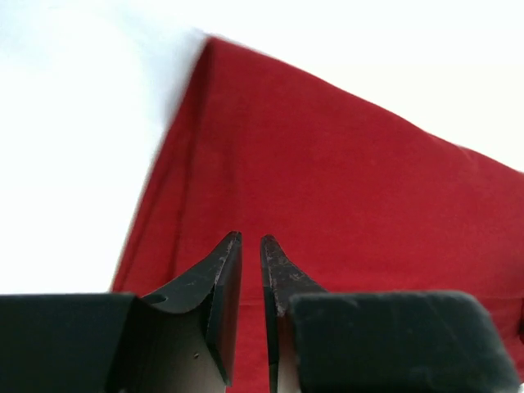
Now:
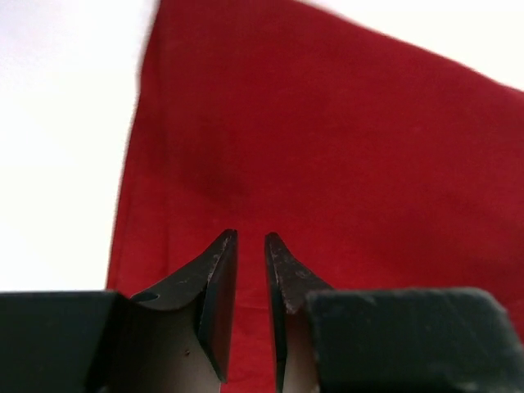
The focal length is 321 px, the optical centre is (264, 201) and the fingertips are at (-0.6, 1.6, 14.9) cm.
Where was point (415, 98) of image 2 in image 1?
[373, 141]
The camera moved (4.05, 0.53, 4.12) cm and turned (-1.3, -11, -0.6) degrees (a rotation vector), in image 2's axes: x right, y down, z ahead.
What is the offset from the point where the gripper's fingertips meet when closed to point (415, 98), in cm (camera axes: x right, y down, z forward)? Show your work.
Match in image 1: (373, 141)
Lens distortion: small
Corrected for the turn = (373, 141) rotated by (1.3, 11, 0.6) degrees = (449, 129)
Parallax in x = 449 − 415 = 34 px
Pixels from centre = 449 − 264 = 185 px
Depth = (focal length × move right − pixels from centre × move ahead) ÷ parallax = (321 × 4.05 − 185 × 4.12) ÷ 34 = (1300.05 − 762.2) ÷ 34 = 537.85 ÷ 34 = 15.8 cm
Right of the camera = (x − centre x) × depth ÷ focal length = (415 − 264) × 15.8 ÷ 321 = 7.4 cm
Down from the camera = (y − centre y) × depth ÷ focal length = (98 − 201) × 15.8 ÷ 321 = -5.1 cm
From the fingertips = (right, down, depth) − fingertips = (7.4, -5.1, 15.8) − (-0.6, 1.6, 14.9) = (8.0, -6.7, 0.9) cm
Between the fingers? no
